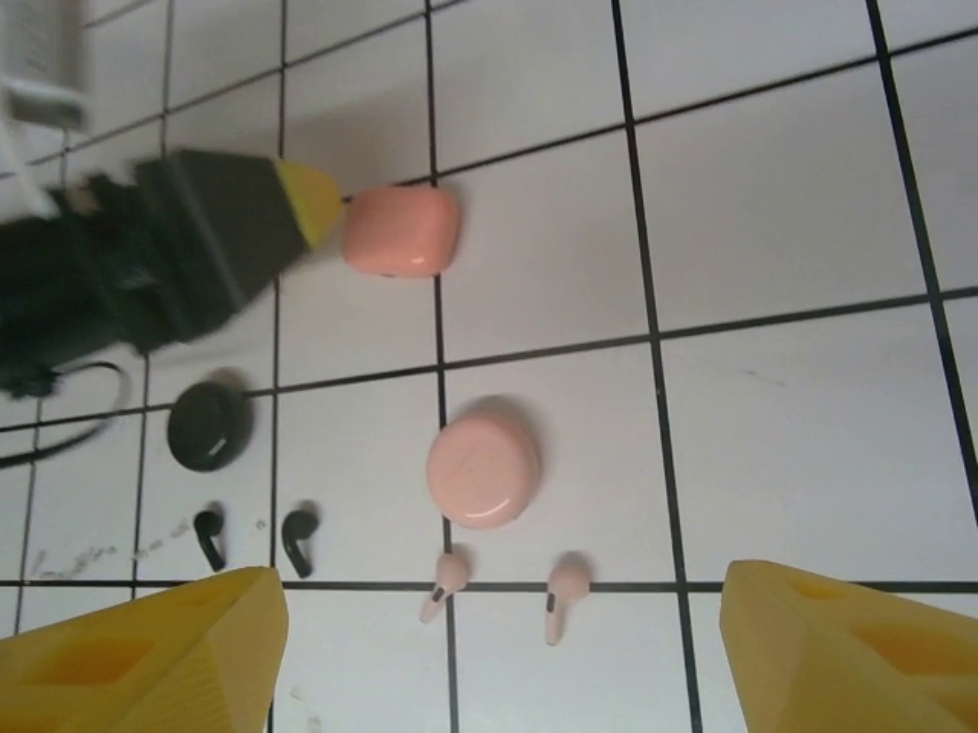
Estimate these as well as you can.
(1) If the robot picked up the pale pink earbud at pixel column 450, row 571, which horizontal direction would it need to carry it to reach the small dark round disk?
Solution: Left.
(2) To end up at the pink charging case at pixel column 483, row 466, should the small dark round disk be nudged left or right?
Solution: Right.
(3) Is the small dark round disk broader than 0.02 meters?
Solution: Yes.
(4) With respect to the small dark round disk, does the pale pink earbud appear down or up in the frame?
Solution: Down.
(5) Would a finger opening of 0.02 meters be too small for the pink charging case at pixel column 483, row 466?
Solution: Yes.
